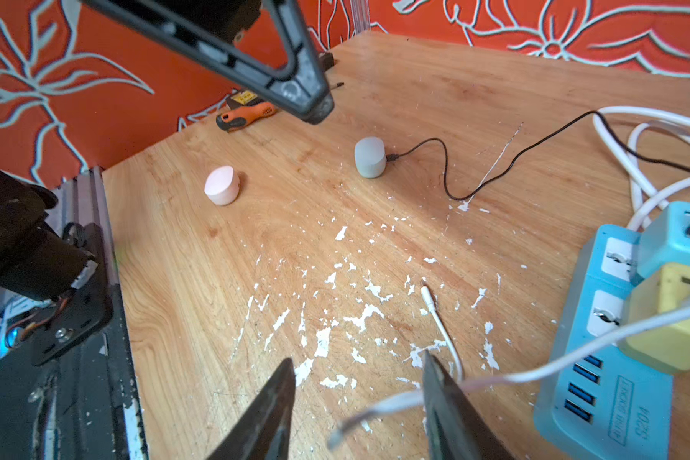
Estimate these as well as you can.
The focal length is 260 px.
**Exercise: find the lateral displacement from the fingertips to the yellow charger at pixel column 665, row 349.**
right by 16.0 centimetres

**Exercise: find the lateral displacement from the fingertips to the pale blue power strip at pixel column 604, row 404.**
right by 13.8 centimetres

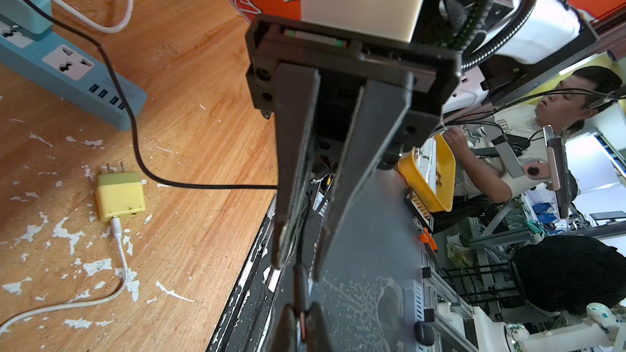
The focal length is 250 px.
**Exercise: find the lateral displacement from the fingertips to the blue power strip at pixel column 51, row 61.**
left by 27.4 centimetres

